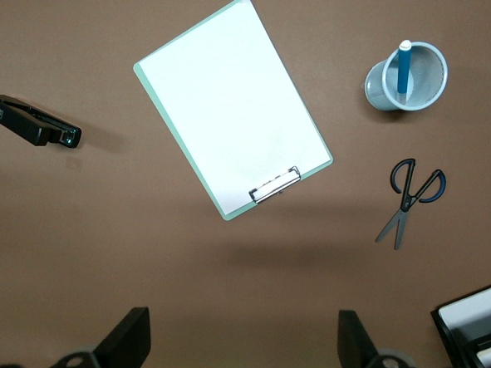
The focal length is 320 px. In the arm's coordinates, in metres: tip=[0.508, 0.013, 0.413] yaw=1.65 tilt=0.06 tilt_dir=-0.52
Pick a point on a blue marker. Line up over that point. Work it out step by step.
Blue marker: pixel (405, 49)
Spot straight below the gripper: (266, 197)
Offset right in the image ~ 0.186 m
Offset up in the image ~ 0.208 m
Image right, in the arm's axes = (cos(yaw), sin(yaw)) = (cos(1.65), sin(1.65)) = (-0.079, 0.997)
Image up, in the arm's axes = (-sin(yaw), cos(yaw)) = (-0.997, -0.079)
Move = offset right * image right + offset up * image up = 0.186 * (-0.079, 0.997) + 0.208 * (-0.997, -0.079) = (-0.222, 0.169) m
New position = tip + move = (0.508, 0.013) + (-0.222, 0.169) = (0.286, 0.182) m
Distance to move = sqrt((-0.222)**2 + 0.169**2) = 0.279 m
Lined up before the move (within 0.02 m)? 0.279 >= 0.02, so no
